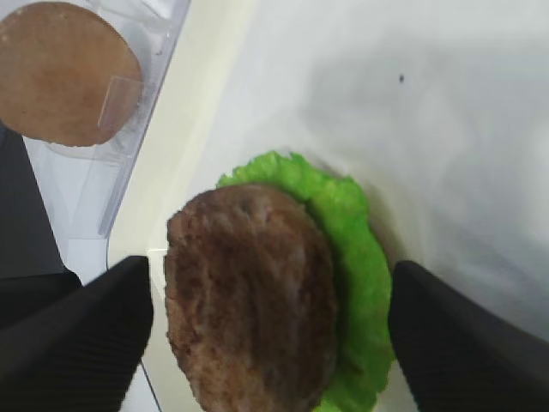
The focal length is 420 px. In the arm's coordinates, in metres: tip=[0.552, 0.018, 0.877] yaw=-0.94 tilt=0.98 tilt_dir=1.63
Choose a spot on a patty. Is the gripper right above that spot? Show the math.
Patty: at (252, 306)
Where the gripper would land: (323, 274)
Offset right in the picture ≈ -0.028 m
Offset up in the picture ≈ -0.014 m
Picture right, in the arm's axes = (cos(yaw), sin(yaw)) = (cos(-0.94), sin(-0.94)) = (0.590, -0.808)
Picture up, in the arm's axes = (-sin(yaw), cos(yaw)) = (0.808, 0.590)
Move = offset right × picture right + offset up × picture up = -0.028 × (0.590, -0.808) + (-0.014) × (0.808, 0.590) = (-0.028, 0.014) m
Goal = tip + move = (0.552, 0.018) + (-0.028, 0.014) = (0.524, 0.032) m
Length of the move = √((-0.028)² + 0.014²) = 0.031 m
Lined up (within 0.02 m)? 0.031 ≥ 0.02, so no
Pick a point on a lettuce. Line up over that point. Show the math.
Lettuce: at (336, 202)
Where the gripper would land: (323, 274)
Offset right in the picture ≈ -0.005 m, after correcting for the viewing angle (in raw pixels, the point is right of the landing spot)
Offset up in the picture ≈ 0.024 m
Picture right, in the arm's axes = (cos(yaw), sin(yaw)) = (cos(-0.94), sin(-0.94)) = (0.590, -0.808)
Picture up, in the arm's axes = (-sin(yaw), cos(yaw)) = (0.808, 0.590)
Move = offset right × picture right + offset up × picture up = -0.005 × (0.590, -0.808) + 0.024 × (0.808, 0.590) = (0.016, 0.018) m
Goal = tip + move = (0.552, 0.018) + (0.016, 0.018) = (0.568, 0.036) m
Length of the move = √(0.016² + 0.018²) = 0.024 m
Lined up before moving (within 0.02 m)? 0.024 ≥ 0.02, so no
